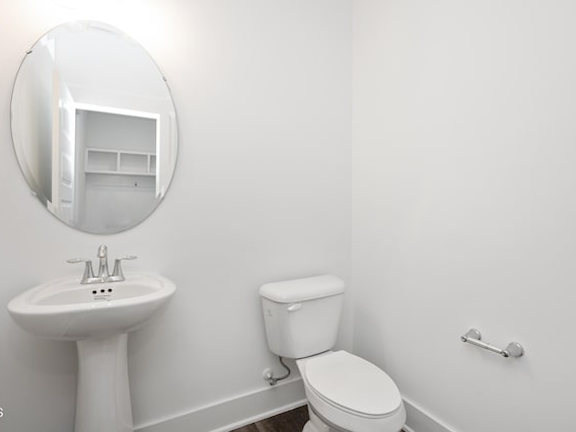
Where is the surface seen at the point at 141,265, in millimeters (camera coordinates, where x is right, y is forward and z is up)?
(-653, 1356, -220)

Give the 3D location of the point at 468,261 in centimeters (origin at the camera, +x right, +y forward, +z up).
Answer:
(75, 123, -19)

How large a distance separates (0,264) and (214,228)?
0.81 m

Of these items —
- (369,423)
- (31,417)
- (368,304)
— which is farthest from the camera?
(368,304)

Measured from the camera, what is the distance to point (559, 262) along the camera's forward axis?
0.96 meters

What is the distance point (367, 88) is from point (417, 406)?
5.62 feet

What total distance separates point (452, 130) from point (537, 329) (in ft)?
2.72

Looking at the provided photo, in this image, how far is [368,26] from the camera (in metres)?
1.76

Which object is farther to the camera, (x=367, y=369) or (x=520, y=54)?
(x=367, y=369)

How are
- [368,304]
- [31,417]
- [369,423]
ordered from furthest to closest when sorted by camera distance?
[368,304] > [31,417] > [369,423]

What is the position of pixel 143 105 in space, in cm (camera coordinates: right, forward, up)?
(-65, 136, 49)

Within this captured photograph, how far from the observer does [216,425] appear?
1509 millimetres

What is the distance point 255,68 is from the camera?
158 centimetres

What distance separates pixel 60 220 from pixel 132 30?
87 cm

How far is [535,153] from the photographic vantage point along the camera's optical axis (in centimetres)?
102

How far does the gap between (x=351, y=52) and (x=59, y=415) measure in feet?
7.73

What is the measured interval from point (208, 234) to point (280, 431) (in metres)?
1.05

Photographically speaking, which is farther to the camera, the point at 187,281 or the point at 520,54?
the point at 187,281

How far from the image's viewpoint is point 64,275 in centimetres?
125

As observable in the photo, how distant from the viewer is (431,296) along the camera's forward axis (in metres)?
1.38

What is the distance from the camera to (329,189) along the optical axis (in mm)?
1807

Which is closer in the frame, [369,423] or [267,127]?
[369,423]

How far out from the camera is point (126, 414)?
1.18 meters
